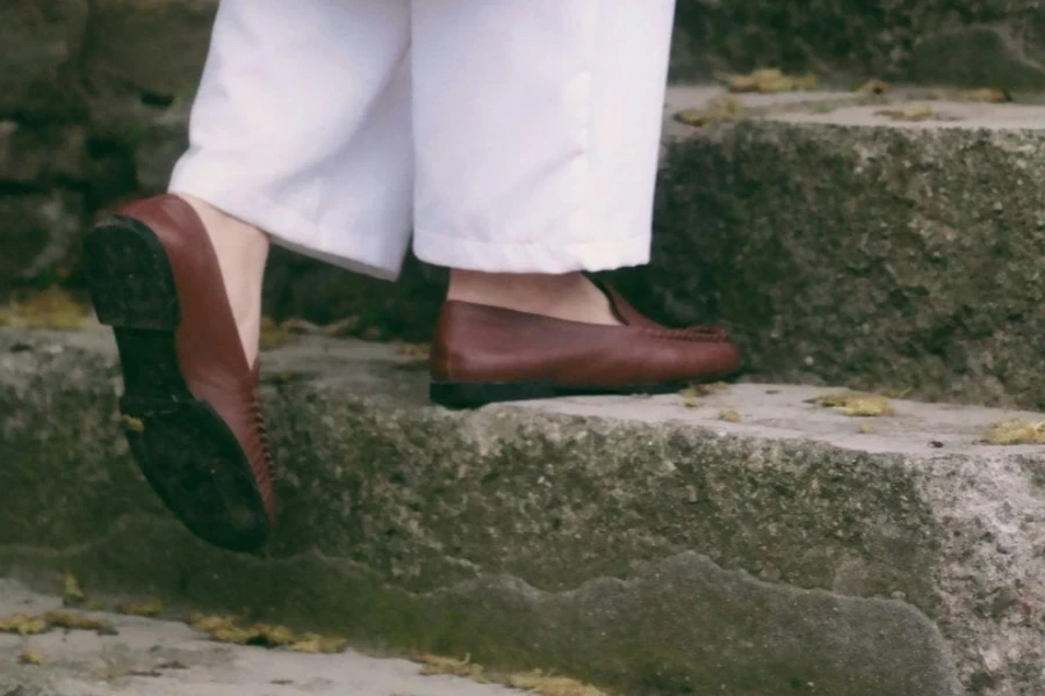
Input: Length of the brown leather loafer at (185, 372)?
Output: 0.26 meters
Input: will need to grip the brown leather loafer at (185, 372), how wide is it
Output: 0.09 meters
